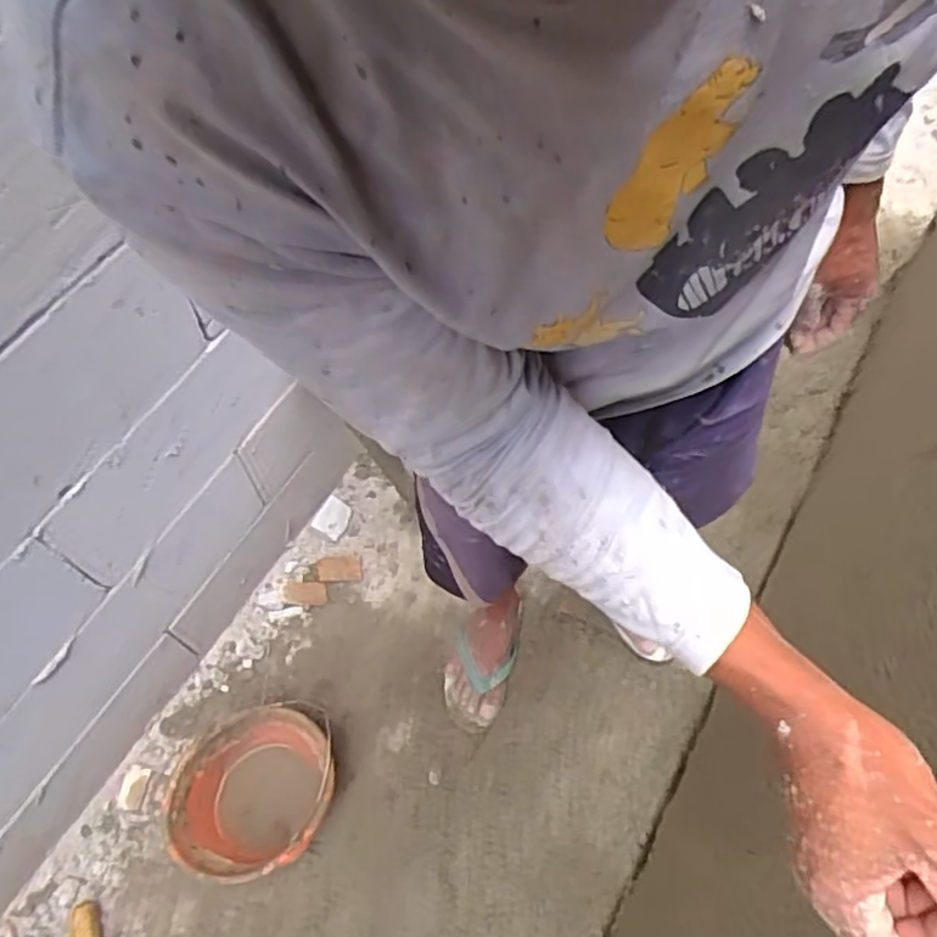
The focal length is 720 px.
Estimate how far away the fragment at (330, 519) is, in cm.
144.6
